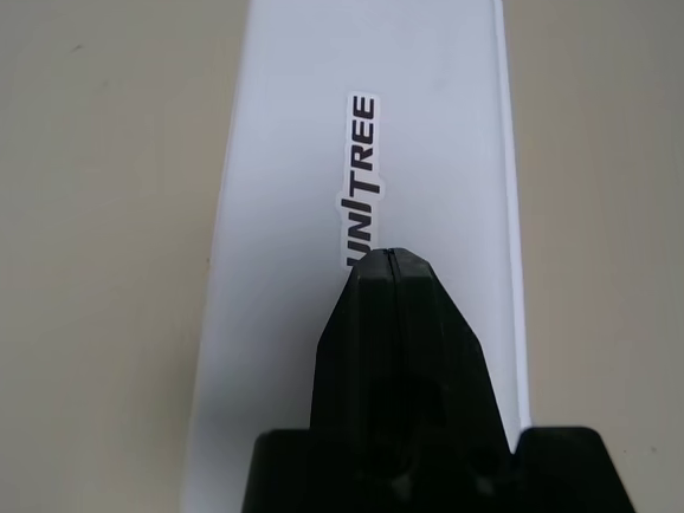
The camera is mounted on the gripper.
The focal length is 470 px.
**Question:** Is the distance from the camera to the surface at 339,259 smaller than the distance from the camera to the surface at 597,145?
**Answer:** yes

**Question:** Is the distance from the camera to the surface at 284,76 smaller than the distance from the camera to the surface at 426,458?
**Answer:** no

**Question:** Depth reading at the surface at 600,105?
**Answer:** I'd say 15.8 cm.

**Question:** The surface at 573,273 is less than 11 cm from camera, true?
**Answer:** no

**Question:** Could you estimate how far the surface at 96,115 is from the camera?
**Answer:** Estimated at 15.9 cm.

